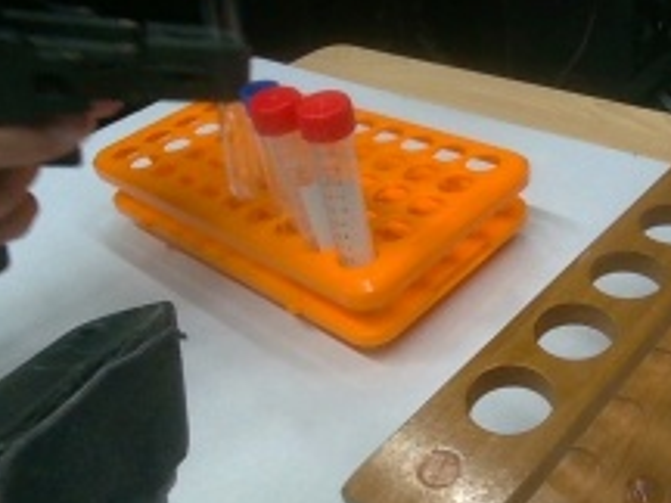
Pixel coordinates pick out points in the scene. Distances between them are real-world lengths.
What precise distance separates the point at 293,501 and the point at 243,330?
11.0cm

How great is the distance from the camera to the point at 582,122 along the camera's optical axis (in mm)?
486

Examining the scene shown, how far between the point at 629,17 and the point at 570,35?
137 mm

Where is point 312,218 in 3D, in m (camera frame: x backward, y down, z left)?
(-0.289, -0.013, 0.008)

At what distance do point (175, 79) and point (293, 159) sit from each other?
0.181 feet

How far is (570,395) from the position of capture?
161mm

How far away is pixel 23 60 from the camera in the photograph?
0.797 ft

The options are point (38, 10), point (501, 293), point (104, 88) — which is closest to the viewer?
point (104, 88)

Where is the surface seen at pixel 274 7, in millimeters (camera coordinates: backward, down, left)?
(-1513, -519, 121)

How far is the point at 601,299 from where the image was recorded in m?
0.185

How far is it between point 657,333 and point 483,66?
1544 mm

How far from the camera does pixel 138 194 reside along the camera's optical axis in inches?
15.76

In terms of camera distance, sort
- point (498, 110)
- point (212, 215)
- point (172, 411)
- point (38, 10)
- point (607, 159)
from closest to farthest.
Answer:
1. point (172, 411)
2. point (38, 10)
3. point (212, 215)
4. point (607, 159)
5. point (498, 110)

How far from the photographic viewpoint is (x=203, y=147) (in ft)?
1.370

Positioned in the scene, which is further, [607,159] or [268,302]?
[607,159]

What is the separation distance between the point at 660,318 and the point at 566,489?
0.244 feet

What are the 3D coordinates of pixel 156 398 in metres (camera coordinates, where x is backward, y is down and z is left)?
(-0.084, 0.018, 0.021)

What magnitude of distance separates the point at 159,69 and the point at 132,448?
0.219 meters

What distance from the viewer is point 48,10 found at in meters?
0.296

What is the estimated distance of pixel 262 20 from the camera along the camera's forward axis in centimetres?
150.5

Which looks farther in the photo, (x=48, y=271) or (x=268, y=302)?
(x=48, y=271)

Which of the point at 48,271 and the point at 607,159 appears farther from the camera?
the point at 48,271

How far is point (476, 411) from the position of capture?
0.887ft
